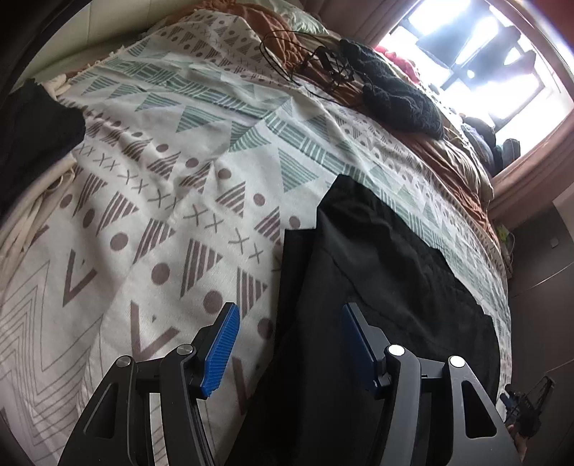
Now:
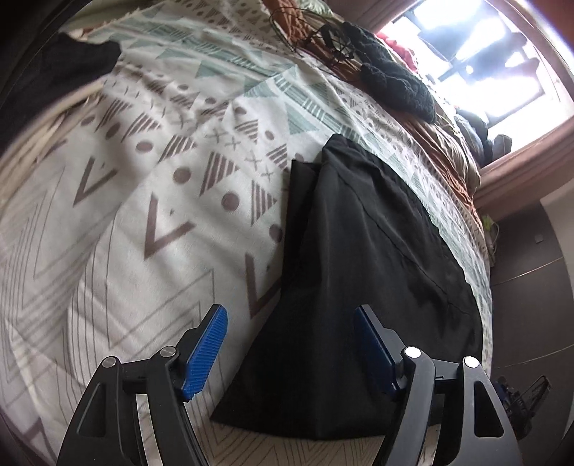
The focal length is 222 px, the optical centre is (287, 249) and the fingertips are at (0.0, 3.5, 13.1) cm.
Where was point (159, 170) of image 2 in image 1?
[135, 271]
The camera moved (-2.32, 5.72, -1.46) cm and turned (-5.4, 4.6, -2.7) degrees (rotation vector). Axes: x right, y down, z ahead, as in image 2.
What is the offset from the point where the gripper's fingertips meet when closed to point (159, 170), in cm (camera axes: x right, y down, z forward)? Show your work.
Match in image 1: (135, 271)
Lens distortion: too large to triangulate
Depth ≈ 13.7 cm
Right of the camera ≈ -9.5 cm
Down from the camera ≈ -5.9 cm
From the fingertips = (right, down, depth) − fingertips = (-9.5, -5.9, 13.7) − (0.0, 3.5, 13.1) = (-9.5, -9.4, 0.6) cm
Is that point where the fingertips would close? no
